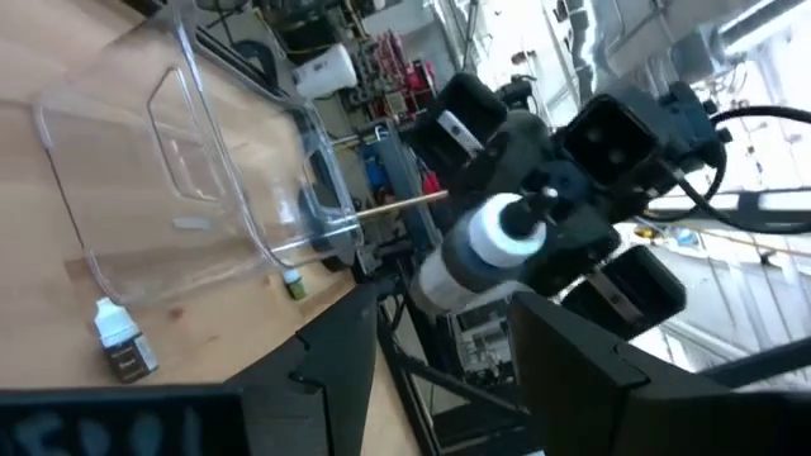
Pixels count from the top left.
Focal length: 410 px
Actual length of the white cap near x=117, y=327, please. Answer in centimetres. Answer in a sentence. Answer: The longest side of the white cap near x=117, y=327 is approximately 2.3 centimetres.
